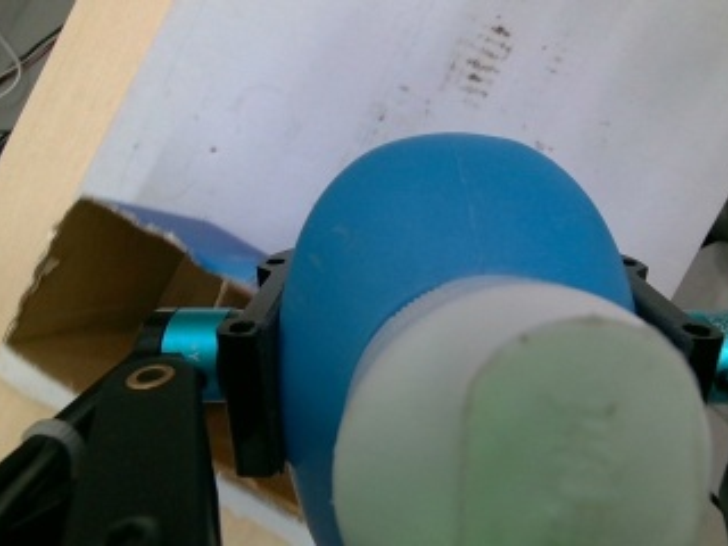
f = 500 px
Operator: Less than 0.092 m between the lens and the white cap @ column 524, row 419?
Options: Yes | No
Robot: Yes
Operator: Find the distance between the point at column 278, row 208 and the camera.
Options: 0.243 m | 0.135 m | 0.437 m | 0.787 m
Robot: 0.437 m
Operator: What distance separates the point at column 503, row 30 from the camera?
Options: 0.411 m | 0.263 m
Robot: 0.411 m
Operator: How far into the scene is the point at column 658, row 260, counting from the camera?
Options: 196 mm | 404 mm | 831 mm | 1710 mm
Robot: 404 mm
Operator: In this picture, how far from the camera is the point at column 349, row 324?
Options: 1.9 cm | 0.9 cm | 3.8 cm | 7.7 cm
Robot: 7.7 cm
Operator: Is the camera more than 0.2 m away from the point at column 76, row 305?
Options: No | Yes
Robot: Yes
